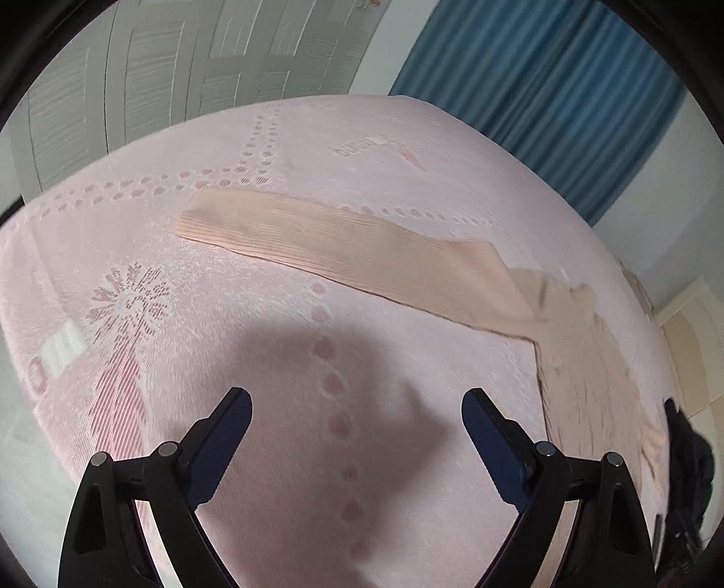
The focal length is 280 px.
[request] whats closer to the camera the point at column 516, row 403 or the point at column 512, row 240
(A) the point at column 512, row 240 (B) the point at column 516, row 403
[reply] (B)
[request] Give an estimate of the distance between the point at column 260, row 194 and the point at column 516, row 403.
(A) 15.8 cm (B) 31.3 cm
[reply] (B)
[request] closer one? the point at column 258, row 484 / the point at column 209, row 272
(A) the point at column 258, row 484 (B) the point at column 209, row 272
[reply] (A)
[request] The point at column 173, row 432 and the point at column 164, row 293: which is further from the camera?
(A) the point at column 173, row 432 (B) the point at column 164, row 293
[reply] (B)
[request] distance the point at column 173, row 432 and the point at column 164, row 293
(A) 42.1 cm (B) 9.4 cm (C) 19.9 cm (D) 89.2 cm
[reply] (B)
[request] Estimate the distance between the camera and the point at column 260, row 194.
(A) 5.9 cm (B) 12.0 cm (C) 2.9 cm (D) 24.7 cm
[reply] (D)
